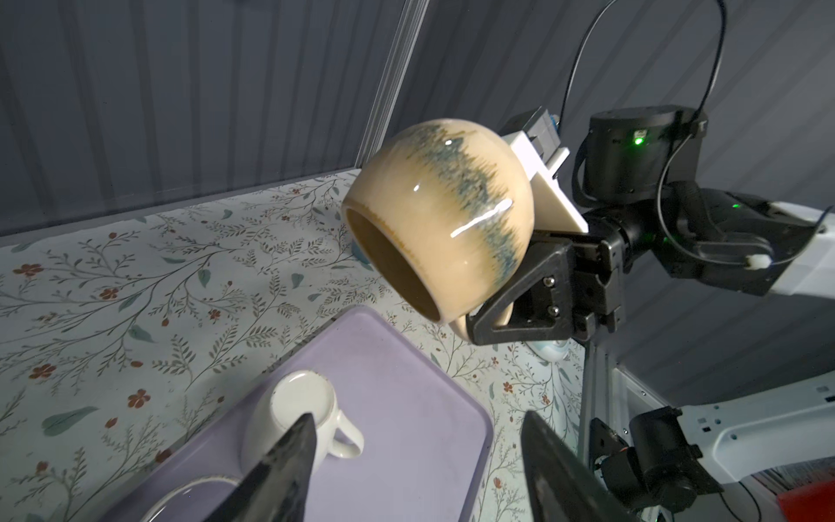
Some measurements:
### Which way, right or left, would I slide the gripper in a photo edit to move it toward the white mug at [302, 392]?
left

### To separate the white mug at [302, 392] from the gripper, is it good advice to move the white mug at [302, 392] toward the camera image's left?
yes

